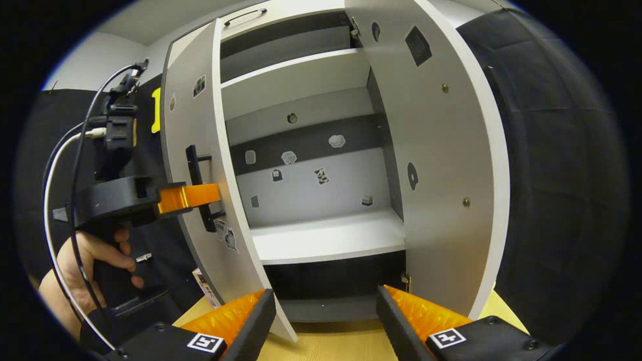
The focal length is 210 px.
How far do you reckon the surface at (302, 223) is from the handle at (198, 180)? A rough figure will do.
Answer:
~18 in
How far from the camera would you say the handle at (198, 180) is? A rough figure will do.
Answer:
Estimated at 8 in.
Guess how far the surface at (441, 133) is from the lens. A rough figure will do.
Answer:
The surface at (441, 133) sits about 6 in away.
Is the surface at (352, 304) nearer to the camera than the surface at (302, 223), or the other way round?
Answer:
The surface at (352, 304) is nearer the lens.
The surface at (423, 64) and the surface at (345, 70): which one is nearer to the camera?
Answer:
Looks like the surface at (423, 64).
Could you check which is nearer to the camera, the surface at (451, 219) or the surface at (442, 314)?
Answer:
Closer: the surface at (442, 314)
